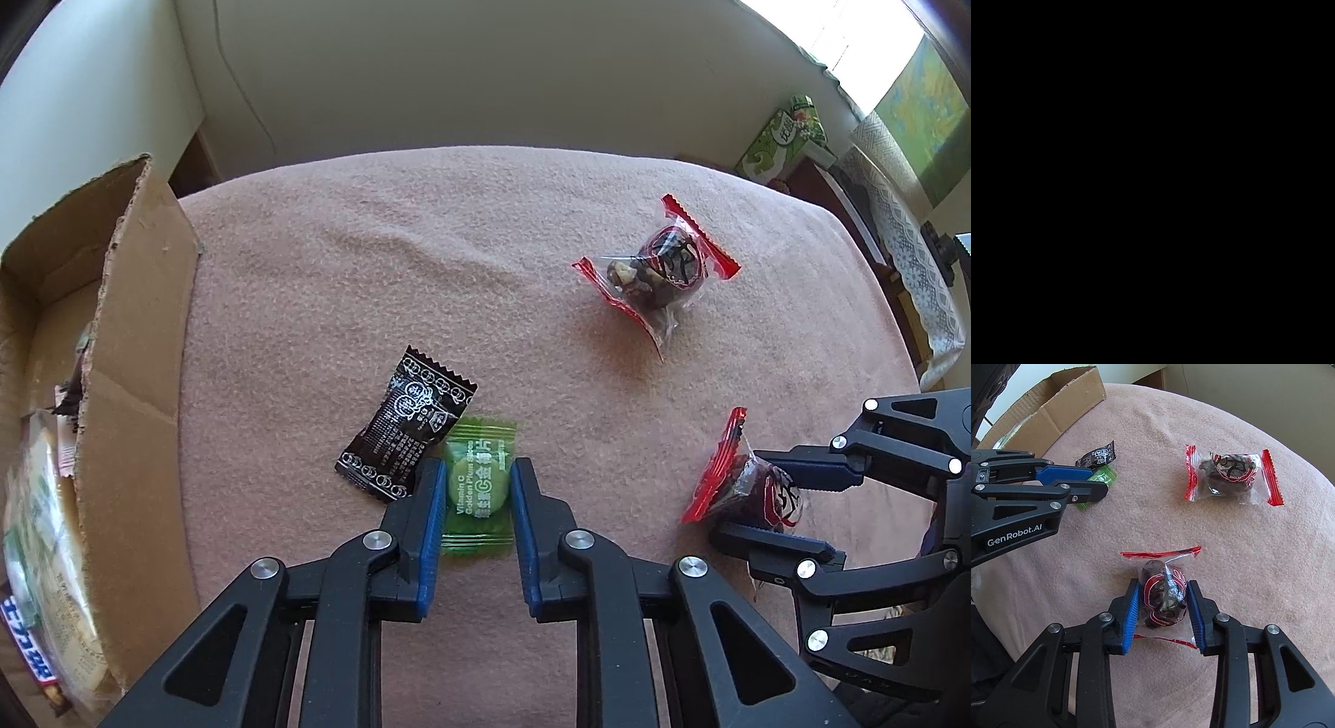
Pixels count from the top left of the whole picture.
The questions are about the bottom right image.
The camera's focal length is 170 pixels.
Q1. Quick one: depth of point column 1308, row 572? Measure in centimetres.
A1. 11.1 centimetres.

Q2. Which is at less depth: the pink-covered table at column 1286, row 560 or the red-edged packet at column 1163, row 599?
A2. The red-edged packet.

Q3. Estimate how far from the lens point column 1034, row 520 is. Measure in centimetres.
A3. 7.1 centimetres.

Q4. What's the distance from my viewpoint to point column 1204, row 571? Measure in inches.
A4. 5.0 inches.

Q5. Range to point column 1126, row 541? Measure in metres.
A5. 0.138 metres.

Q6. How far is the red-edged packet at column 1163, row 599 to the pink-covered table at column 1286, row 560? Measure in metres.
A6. 0.115 metres.

